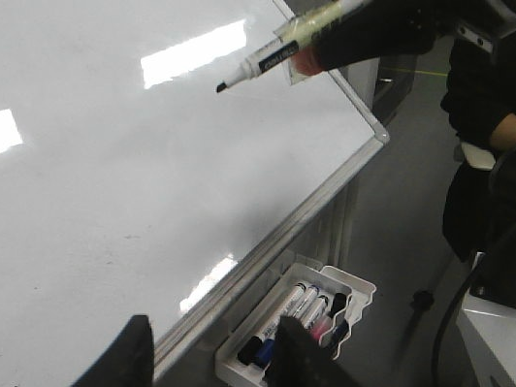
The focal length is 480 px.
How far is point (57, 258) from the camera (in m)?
0.318
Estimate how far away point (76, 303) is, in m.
0.312
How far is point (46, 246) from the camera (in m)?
0.317
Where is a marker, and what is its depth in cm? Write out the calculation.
Pixel: (306, 26)
Endpoints: (281, 27), (297, 51)
Size in the image = √((297 − 281)² + (51 − 27)²) = 29 px
Actual size ≈ 1.8 cm
Depth = focal length × actual size / size in the image = 480 × 1.8 / 29 = 29.8 cm
